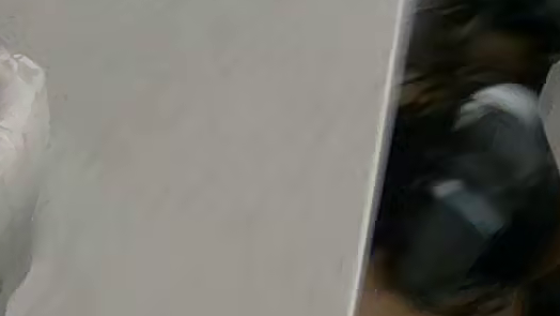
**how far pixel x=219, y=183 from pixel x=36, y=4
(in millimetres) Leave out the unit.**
103

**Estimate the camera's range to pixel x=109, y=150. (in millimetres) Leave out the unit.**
236

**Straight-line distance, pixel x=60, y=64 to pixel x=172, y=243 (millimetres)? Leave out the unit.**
82

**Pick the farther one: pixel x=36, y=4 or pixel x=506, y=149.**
pixel x=506, y=149

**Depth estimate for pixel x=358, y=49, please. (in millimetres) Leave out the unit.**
281

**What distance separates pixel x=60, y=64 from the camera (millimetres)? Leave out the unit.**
250

